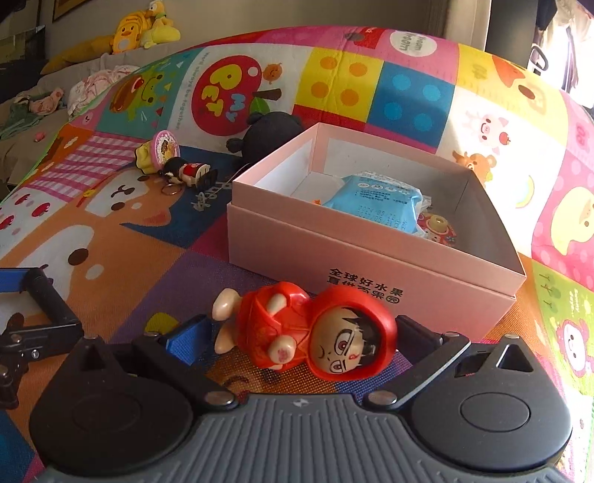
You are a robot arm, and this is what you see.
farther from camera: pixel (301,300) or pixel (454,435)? Pixel (301,300).
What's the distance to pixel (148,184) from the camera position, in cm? 29.0 cm.
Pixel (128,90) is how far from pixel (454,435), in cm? 61.1 cm.
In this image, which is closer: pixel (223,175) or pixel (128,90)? Pixel (223,175).
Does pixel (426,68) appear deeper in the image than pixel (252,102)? No.
